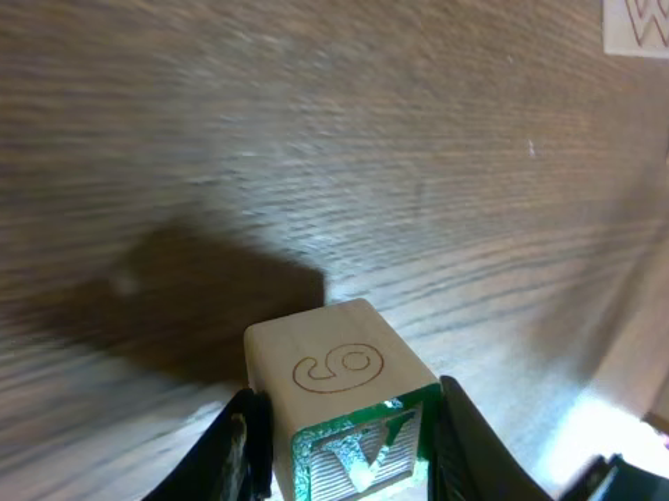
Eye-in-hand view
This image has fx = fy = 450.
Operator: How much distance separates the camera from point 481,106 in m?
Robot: 0.123 m
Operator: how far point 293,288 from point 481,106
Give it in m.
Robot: 0.072 m
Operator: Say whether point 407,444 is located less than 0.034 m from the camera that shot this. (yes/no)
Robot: no
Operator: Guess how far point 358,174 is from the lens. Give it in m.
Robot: 0.102 m
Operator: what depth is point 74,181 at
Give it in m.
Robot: 0.065 m
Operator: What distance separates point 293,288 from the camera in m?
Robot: 0.102 m
